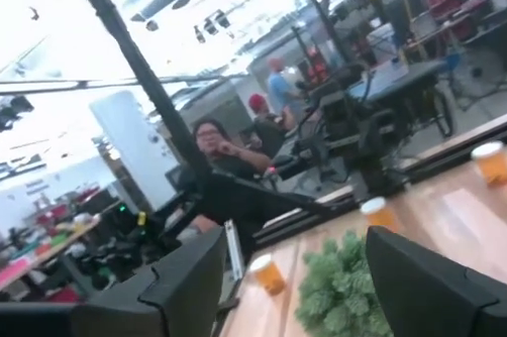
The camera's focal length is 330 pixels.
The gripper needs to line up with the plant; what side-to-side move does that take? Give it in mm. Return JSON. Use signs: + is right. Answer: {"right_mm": 63}
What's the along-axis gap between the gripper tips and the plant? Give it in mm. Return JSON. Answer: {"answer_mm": 162}
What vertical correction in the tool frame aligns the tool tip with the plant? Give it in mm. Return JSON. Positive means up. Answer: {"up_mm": -182}
